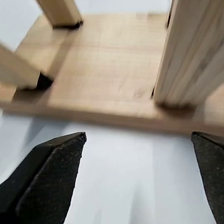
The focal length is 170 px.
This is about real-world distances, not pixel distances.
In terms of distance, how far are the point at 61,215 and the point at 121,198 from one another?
0.075 meters

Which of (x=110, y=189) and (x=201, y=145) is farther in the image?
(x=110, y=189)

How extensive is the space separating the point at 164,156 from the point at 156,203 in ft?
0.127

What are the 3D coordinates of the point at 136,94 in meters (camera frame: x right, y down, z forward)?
(0.023, -0.016, 0.156)

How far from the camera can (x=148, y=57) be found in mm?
178

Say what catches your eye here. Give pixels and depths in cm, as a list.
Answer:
- seat board (116, 80): 17.2 cm

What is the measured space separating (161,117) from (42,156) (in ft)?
0.320

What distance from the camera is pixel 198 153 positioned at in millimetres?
83

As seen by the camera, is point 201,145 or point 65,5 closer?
point 201,145

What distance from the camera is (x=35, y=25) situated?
0.799 feet

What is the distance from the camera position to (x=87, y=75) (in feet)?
0.603

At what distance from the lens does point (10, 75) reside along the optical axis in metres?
0.156

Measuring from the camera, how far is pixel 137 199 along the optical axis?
0.430 feet

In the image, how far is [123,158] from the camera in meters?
0.151

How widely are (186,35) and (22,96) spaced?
6.48 inches

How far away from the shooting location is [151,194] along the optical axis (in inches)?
5.11

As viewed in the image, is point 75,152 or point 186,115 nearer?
point 75,152

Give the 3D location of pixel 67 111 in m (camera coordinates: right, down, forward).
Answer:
(-0.042, 0.000, 0.171)
